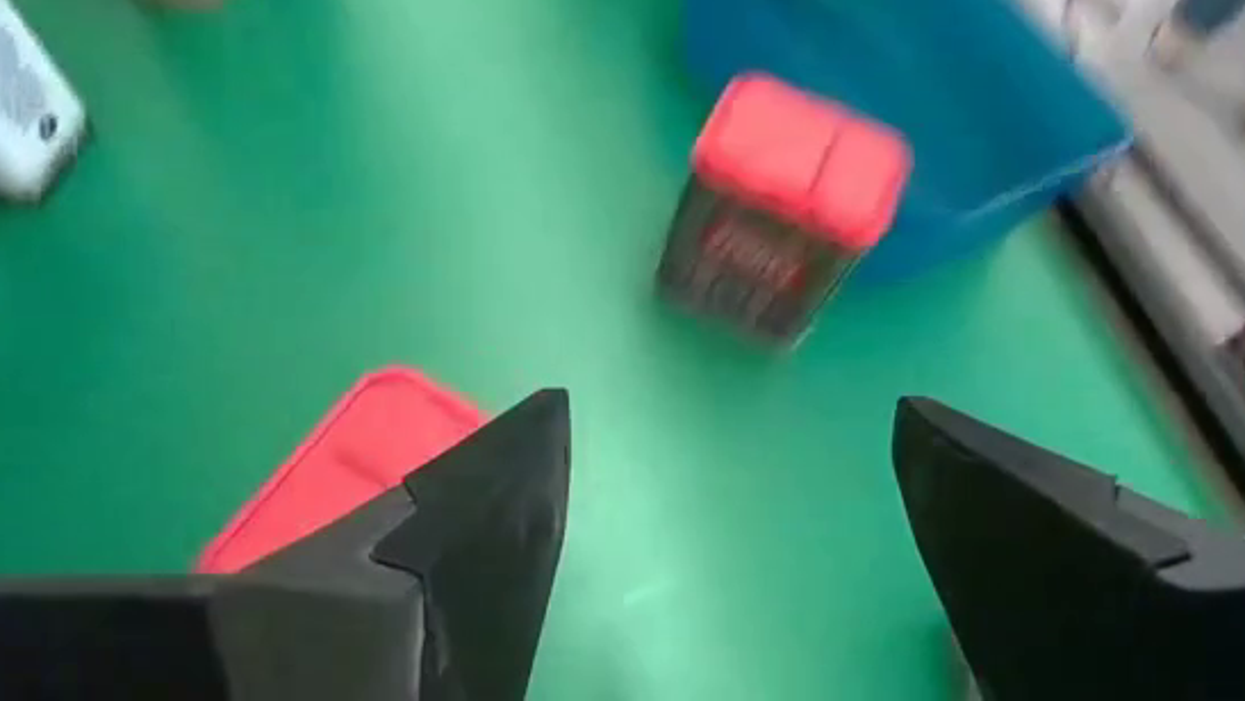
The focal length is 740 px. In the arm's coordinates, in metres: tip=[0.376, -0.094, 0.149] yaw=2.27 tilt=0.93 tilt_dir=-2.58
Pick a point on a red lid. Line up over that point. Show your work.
Red lid: pixel (793, 155)
Going straight down, the gripper lands at: (620, 600)
Offset right in the image ≈ 0.039 m
Offset up in the image ≈ 0.116 m
Image right, in the arm's axes = (cos(yaw), sin(yaw)) = (cos(2.27), sin(2.27)) = (-0.644, 0.765)
Image up, in the arm's axes = (-sin(yaw), cos(yaw)) = (-0.765, -0.644)
Move = offset right × image right + offset up × image up = 0.039 × (-0.644, 0.765) + 0.116 × (-0.765, -0.644) = (-0.114, -0.045) m
Goal = tip + move = (0.376, -0.094) + (-0.114, -0.045) = (0.262, -0.139) m
Distance to move = √((-0.114)² + (-0.045)²) = 0.123 m
Lined up before moving (within 0.02 m)? 0.123 ≥ 0.02, so no
